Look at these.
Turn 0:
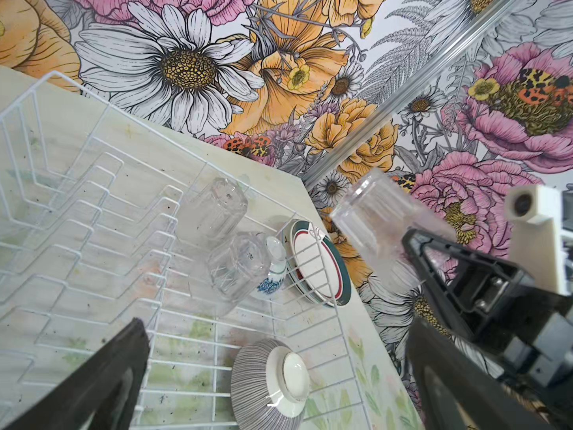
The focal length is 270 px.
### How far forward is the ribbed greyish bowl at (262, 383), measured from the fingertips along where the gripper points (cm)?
11.8 cm

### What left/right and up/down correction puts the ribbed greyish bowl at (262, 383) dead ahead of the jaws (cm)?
Left by 1.7 cm, down by 24.4 cm

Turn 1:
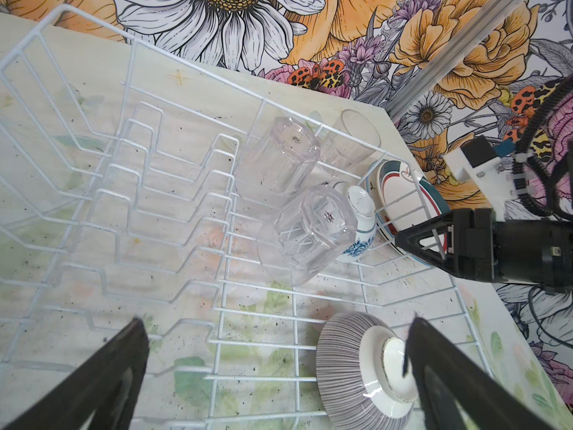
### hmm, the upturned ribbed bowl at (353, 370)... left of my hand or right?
Right

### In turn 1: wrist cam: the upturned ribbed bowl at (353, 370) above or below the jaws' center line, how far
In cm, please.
Down by 16.5 cm

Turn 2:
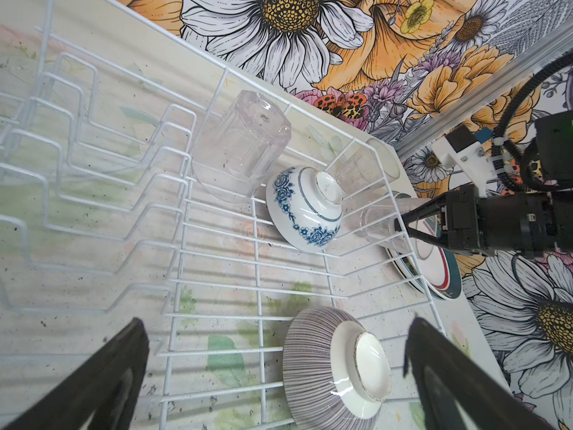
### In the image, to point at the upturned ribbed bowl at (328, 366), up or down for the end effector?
Down

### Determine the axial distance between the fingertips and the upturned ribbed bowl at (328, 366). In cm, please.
7.4 cm

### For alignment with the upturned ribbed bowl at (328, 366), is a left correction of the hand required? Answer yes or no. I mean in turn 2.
No

